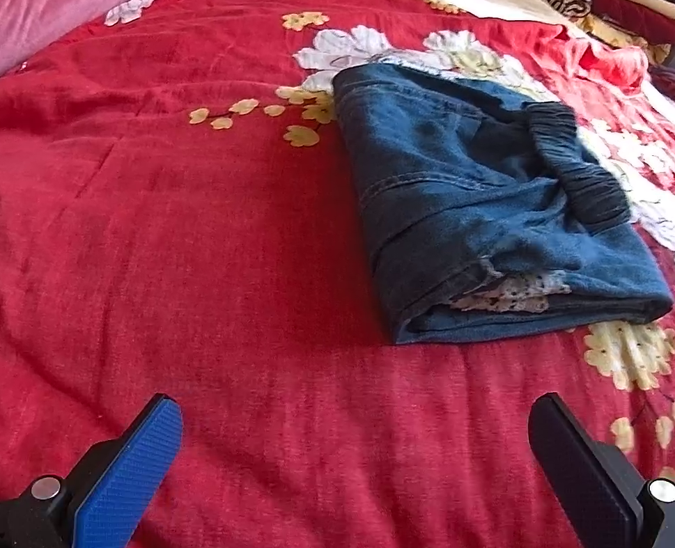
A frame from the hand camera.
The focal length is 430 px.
measured depth of the red flowered bedspread located at <145, 229>	203 mm
measured depth of the spot at <194, 539>	117 mm
measured depth of the spot at <219, 134>	267 mm
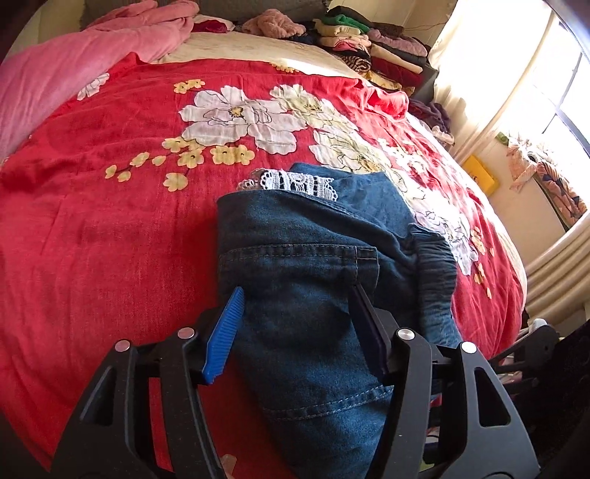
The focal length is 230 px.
measured depth of the spot at <409, 80>	1352 mm
measured depth of the red flowered bedspread located at <110, 220>	137 mm
measured depth of the folded blue denim pants located at <313, 265>	121 mm
